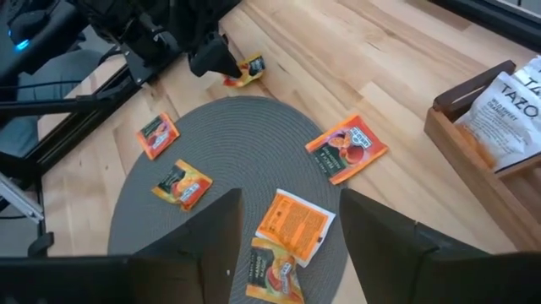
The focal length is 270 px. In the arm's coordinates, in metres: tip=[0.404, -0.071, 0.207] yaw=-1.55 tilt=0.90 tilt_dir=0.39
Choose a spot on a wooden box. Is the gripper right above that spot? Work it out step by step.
Wooden box: at (473, 160)
Spot straight below the gripper: (362, 253)
Gap right in the picture ≈ 0.109 m
Gap up in the picture ≈ 0.068 m
Picture right, in the arm's axes = (cos(yaw), sin(yaw)) = (cos(-1.55), sin(-1.55)) = (0.021, -1.000)
Picture up, in the arm's axes = (-sin(yaw), cos(yaw)) = (1.000, 0.021)
Move = gap right × picture right + gap up × picture up = 0.109 × (0.021, -1.000) + 0.068 × (1.000, 0.021) = (0.070, -0.108) m
New position = tip + move = (0.404, -0.071) + (0.070, -0.108) = (0.474, -0.179) m
Length of the move = √(0.070² + (-0.108)²) = 0.129 m
Lined up (within 0.02 m)? 0.129 ≥ 0.02, so no
